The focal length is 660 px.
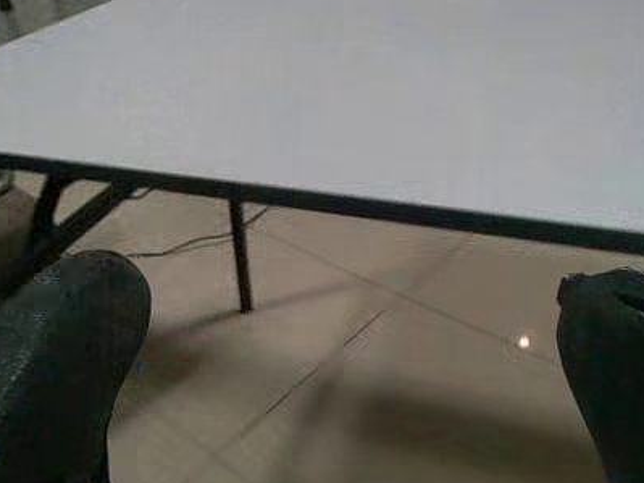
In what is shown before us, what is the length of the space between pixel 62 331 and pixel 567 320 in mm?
70

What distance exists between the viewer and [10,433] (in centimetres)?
6.2

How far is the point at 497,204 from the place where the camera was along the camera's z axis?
14.15 inches

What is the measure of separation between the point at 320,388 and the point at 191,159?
72.6cm

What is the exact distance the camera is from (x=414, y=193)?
0.376 m

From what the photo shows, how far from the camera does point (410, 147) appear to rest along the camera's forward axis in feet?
1.388

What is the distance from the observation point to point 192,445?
40.49 inches

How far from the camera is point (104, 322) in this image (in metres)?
0.082

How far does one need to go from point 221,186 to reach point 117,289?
328 millimetres

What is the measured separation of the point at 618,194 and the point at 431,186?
99 mm

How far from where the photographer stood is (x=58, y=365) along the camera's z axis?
7.0 cm

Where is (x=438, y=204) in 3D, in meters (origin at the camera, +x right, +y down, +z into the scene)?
(0.063, -0.020, 0.364)

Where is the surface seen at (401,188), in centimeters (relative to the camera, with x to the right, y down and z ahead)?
(4.5, -3.1, 38.2)

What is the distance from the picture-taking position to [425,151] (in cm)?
41.9

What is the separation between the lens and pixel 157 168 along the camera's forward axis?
0.429 meters

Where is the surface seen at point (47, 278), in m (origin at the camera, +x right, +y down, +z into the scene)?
(-0.039, 0.005, 0.092)

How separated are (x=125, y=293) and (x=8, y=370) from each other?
0.027m
